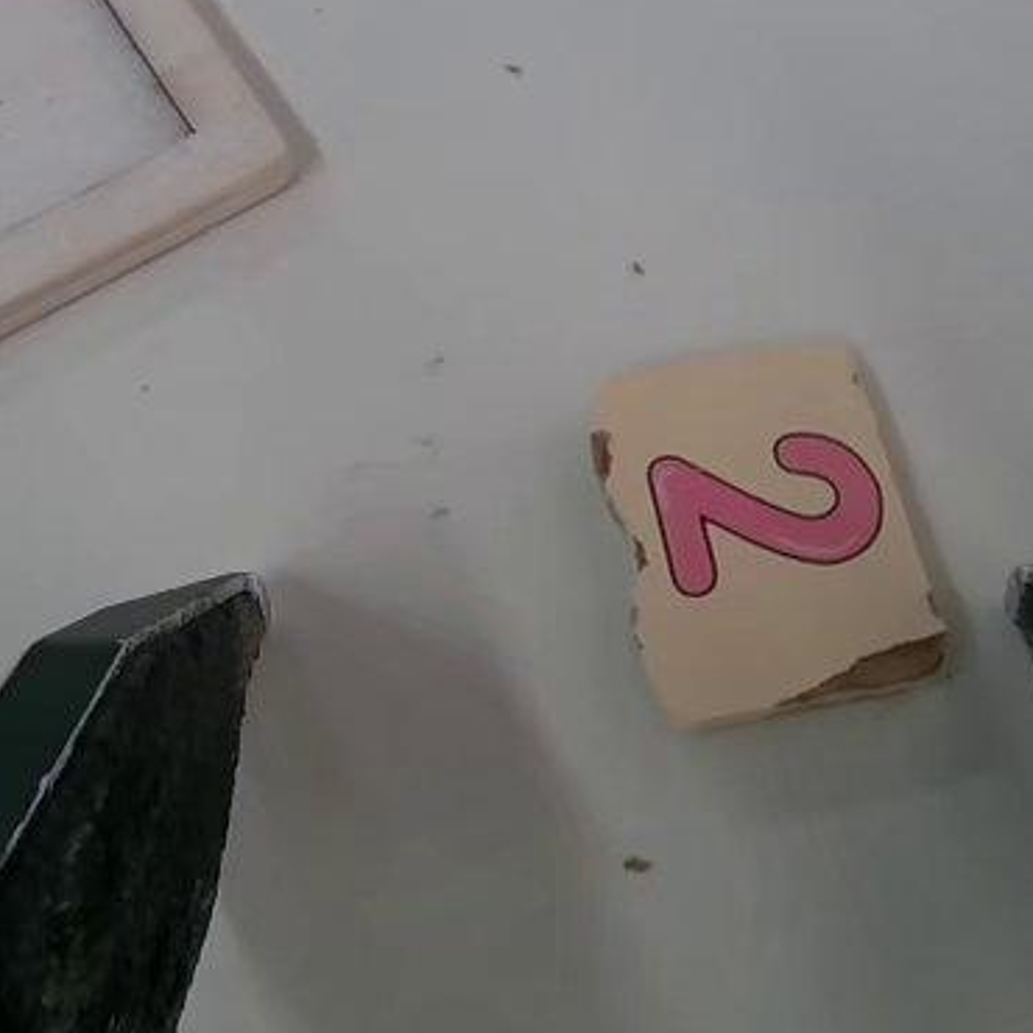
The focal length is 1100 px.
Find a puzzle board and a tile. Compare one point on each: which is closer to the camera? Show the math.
Puzzle board: at (76, 118), depth ≈ 12.5 cm
Tile: at (741, 462), depth ≈ 10.4 cm
Compare the depths: 10.4 < 12.5
Answer: tile
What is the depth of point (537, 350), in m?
0.114
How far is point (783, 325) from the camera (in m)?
0.114
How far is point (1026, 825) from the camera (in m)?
0.094
